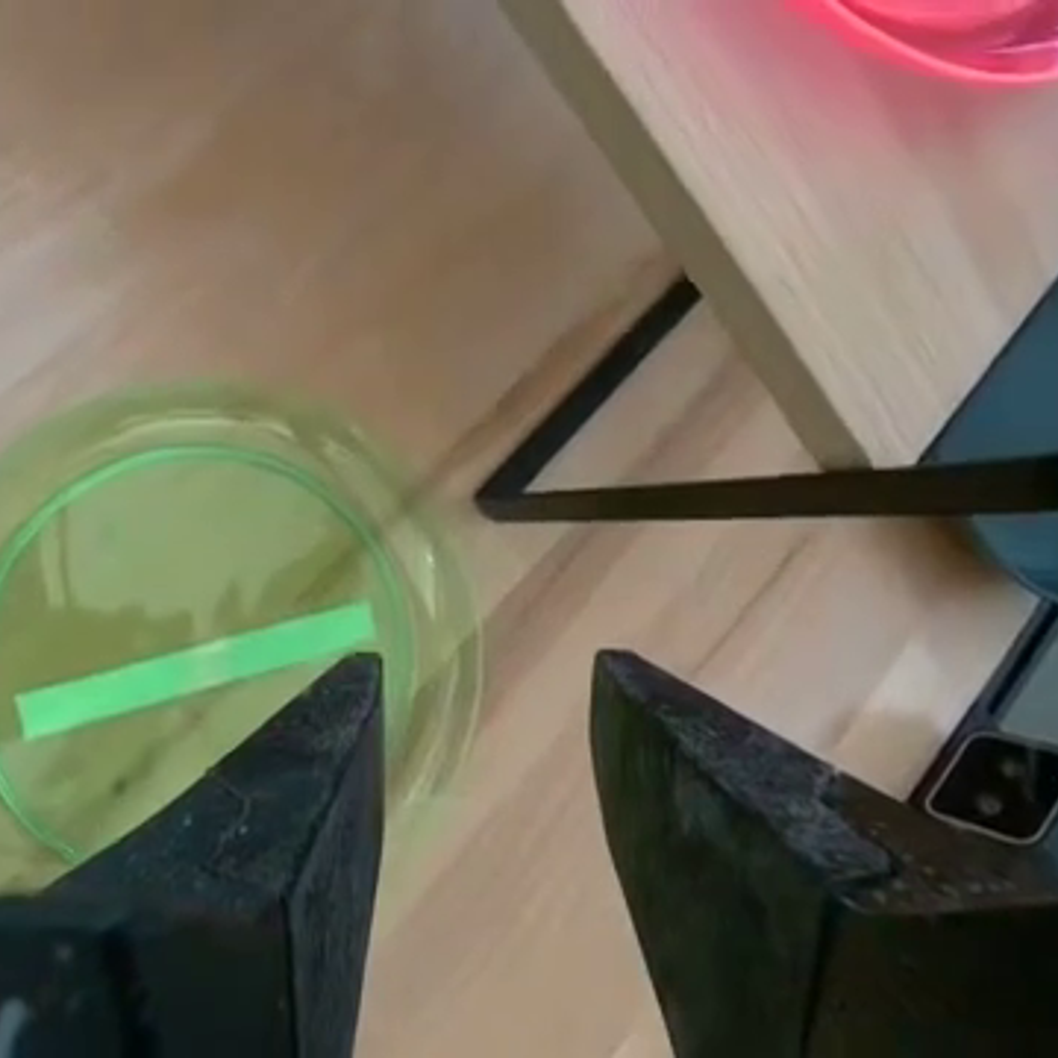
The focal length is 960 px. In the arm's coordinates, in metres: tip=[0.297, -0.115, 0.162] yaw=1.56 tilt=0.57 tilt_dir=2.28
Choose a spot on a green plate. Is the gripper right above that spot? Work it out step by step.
Green plate: at (183, 548)
Where the gripper would land: (183, 620)
Offset right in the picture ≈ 0.000 m
Offset up in the picture ≈ 0.020 m
Picture right, in the arm's axes = (cos(yaw), sin(yaw)) = (cos(1.56), sin(1.56)) = (0.011, 1.000)
Picture up, in the arm's axes = (-sin(yaw), cos(yaw)) = (-1.000, 0.011)
Move = offset right * picture right + offset up * picture up = 0.000 * (0.011, 1.000) + 0.020 * (-1.000, 0.011) = (-0.020, 0.000) m
Target = tip + move = (0.297, -0.115) + (-0.020, 0.000) = (0.277, -0.115) m
Distance to move = sqrt((-0.020)^2 + 0.000^2) = 0.02000 m
Lined up (within 0.02 m)? 0.02000 >= 0.02, so no
